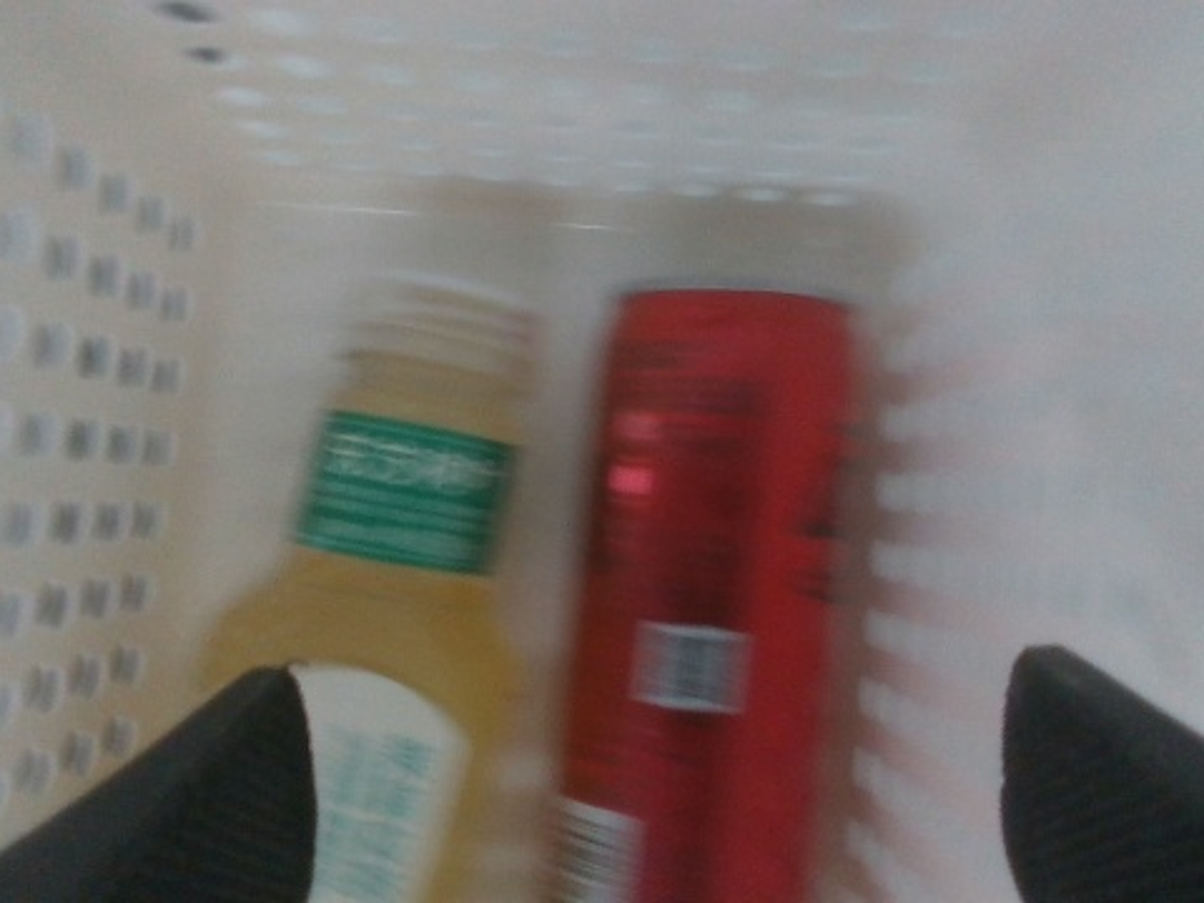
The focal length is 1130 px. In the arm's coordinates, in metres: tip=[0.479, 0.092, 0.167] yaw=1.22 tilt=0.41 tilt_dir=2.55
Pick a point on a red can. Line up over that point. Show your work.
Red can: at (708, 553)
Where the gripper would land: (580, 615)
Offset right in the image ≈ 0.025 m
Offset up in the image ≈ 0.014 m
Image right, in the arm's axes = (cos(yaw), sin(yaw)) = (cos(1.22), sin(1.22)) = (0.344, 0.939)
Image up, in the arm's axes = (-sin(yaw), cos(yaw)) = (-0.939, 0.344)
Move = offset right × image right + offset up × image up = 0.025 × (0.344, 0.939) + 0.014 × (-0.939, 0.344) = (-0.005, 0.028) m
Target = tip + move = (0.479, 0.092) + (-0.005, 0.028) = (0.474, 0.120) m
Distance to move = √((-0.005)² + 0.028²) = 0.028 m
Lined up before moving (within 0.02 m)? 0.028 ≥ 0.02, so no
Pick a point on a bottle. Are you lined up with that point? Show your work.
Bottle: at (369, 613)
Where the gripper would land: (580, 615)
Offset right in the image ≈ -0.043 m
Offset up in the image ≈ 0.006 m
Image right, in the arm's axes = (cos(yaw), sin(yaw)) = (cos(1.22), sin(1.22)) = (0.344, 0.939)
Image up, in the arm's axes = (-sin(yaw), cos(yaw)) = (-0.939, 0.344)
Move = offset right × image right + offset up × image up = -0.043 × (0.344, 0.939) + 0.006 × (-0.939, 0.344) = (-0.020, -0.038) m
Target = tip + move = (0.479, 0.092) + (-0.020, -0.038) = (0.459, 0.054) m
Distance to move = √((-0.020)² + (-0.038)²) = 0.043 m
Lined up (within 0.02 m)? 0.043 ≥ 0.02, so no
